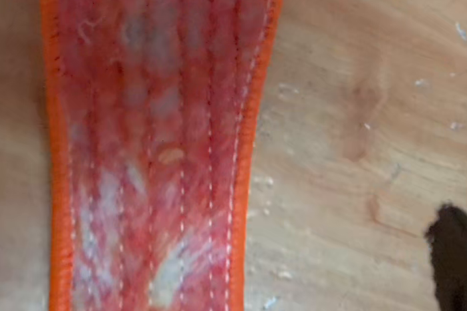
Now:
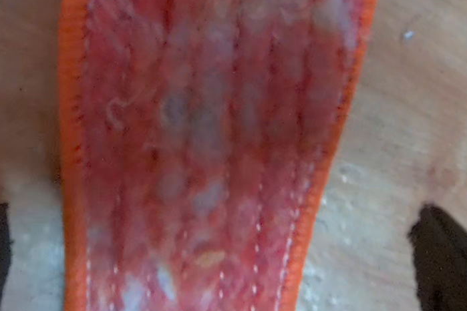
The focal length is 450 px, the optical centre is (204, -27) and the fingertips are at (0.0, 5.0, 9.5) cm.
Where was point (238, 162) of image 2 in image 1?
[188, 75]
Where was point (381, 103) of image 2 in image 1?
[308, 33]
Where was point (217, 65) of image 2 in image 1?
out of view
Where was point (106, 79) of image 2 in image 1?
[77, 4]
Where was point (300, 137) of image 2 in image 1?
[237, 52]
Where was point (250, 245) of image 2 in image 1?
[204, 146]
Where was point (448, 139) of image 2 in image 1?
[368, 63]
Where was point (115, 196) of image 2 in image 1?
[89, 101]
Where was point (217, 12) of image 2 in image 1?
out of view
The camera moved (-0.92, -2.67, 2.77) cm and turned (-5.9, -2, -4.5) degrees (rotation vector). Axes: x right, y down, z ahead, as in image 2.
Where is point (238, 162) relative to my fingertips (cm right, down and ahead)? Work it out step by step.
In image 1: (188, 75)
Lens distortion: small
With the camera's turn undone = (188, 75) rotated by (5.9, 2, 4.5) degrees = (198, 26)
Parallax in y = 26 - 162 = -136 px
Pixels from centre = 26 - (-27) = 53 px
Depth = (focal length * move down - pixels from centre * move ahead) / parallax = (450 * (-2.67) - 53 * 2.77) / (-136) = (-1201.5 - 146.81) / (-136) = -1348.31 / (-136) = 9.9 cm
Right of the camera ≈ 0.7 cm
Down from the camera ≈ 3.9 cm
From the fingertips = (right, down, depth) - fingertips = (0.7, 3.9, 9.9) - (0.0, 5.0, 9.5) = (0.7, -1.1, 0.4) cm
Would the fingertips close on that exact spot? maybe
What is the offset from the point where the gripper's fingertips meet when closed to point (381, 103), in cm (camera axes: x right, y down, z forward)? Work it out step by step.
In image 1: (308, 33)
Lens distortion: small
With the camera's turn undone = (308, 33) rotated by (5.9, 2, 4.5) degrees = (320, -5)
Parallax in y = -5 - 103 = -108 px
Pixels from centre = -5 - (-27) = 22 px
Depth = (focal length * move down - pixels from centre * move ahead) / parallax = (450 * (-2.67) - 22 * 2.77) / (-108) = (-1201.5 - 60.94) / (-108) = -1262.44 / (-108) = 11.7 cm
Right of the camera ≈ 4.6 cm
Down from the camera ≈ 3.2 cm
From the fingertips = (right, down, depth) - fingertips = (4.6, 3.2, 11.7) - (0.0, 5.0, 9.5) = (4.6, -1.8, 2.2) cm
Would the fingertips close on that exact spot? no
